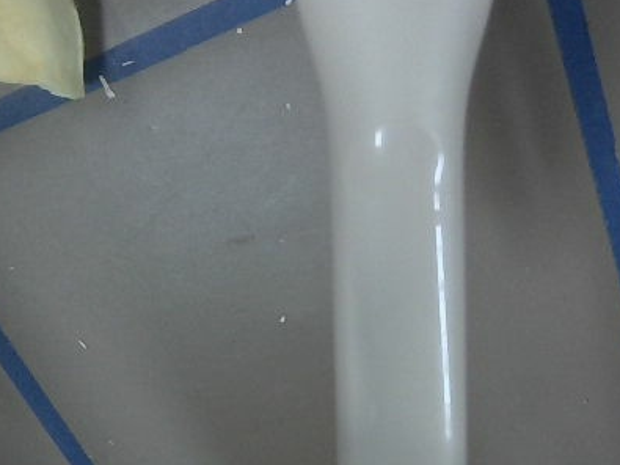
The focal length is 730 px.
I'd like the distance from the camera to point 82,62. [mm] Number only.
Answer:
237
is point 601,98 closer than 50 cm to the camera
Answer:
yes
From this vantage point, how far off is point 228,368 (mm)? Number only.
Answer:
289
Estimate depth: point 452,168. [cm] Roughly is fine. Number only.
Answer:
12
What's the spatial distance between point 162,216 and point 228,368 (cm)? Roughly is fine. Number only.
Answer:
7
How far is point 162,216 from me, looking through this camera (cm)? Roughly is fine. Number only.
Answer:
27
